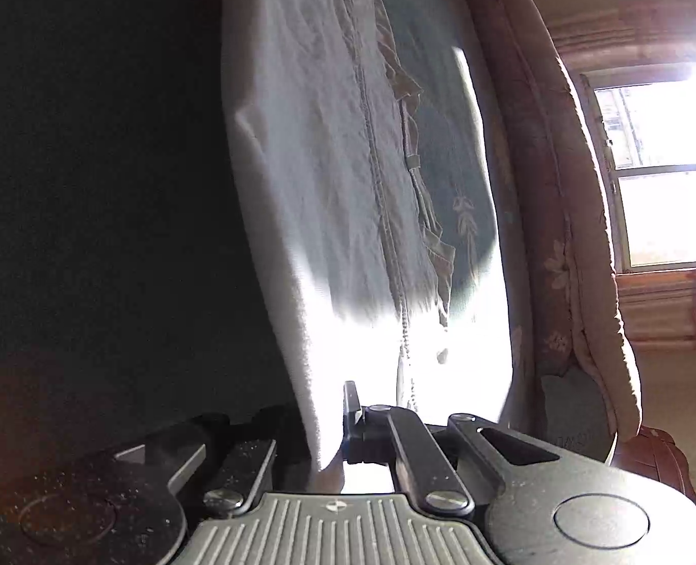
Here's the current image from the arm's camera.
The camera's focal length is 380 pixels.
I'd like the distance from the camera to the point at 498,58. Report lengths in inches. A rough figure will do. 34 in
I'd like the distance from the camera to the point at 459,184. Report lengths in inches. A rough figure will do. 19 in
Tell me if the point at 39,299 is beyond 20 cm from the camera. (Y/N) N
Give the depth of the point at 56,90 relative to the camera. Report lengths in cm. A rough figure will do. 10 cm
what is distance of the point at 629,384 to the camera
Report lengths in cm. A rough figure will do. 73 cm
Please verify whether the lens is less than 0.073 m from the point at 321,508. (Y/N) Y
